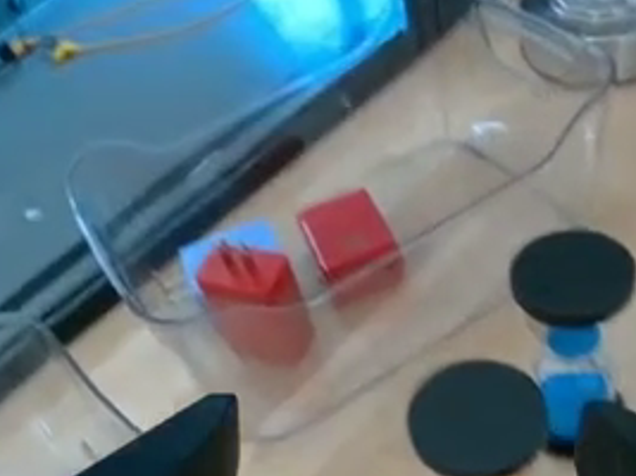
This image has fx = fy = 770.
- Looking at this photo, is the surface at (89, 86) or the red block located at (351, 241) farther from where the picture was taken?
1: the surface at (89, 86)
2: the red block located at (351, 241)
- 1: the surface at (89, 86)
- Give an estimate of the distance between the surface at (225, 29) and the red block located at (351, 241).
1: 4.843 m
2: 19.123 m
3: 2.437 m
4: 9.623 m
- 3: 2.437 m
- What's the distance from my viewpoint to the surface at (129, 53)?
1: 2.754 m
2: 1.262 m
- 1: 2.754 m
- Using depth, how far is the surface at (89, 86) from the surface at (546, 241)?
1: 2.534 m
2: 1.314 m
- 1: 2.534 m
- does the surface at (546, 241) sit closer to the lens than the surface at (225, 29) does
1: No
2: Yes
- 2: Yes
